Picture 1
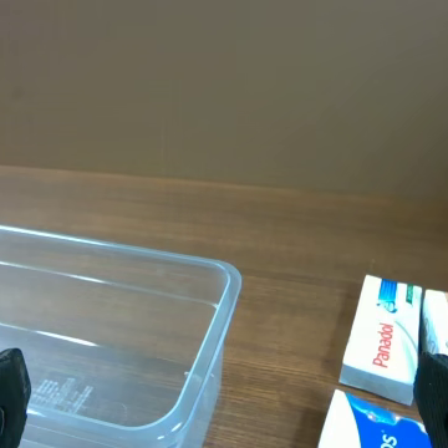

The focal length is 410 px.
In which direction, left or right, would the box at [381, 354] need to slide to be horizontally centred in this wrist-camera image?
Left
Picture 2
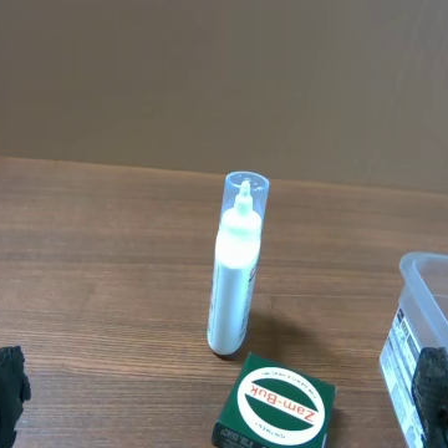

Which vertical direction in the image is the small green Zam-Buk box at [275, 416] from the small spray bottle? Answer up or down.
Down
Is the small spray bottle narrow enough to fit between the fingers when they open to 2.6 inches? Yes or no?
Yes
